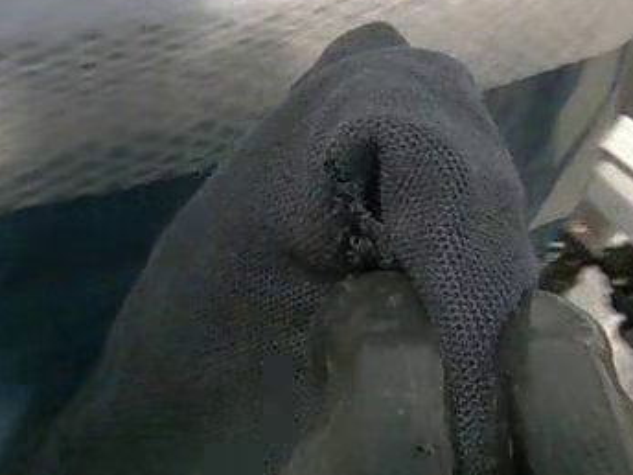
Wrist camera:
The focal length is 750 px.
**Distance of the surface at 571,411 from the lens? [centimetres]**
Close to 6.3 cm.

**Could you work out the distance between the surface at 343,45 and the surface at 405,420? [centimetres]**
8.0 cm

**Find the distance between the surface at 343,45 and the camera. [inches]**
Looks like 5.0 in.

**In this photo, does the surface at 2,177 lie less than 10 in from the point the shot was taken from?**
Yes

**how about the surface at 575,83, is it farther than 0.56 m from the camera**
No

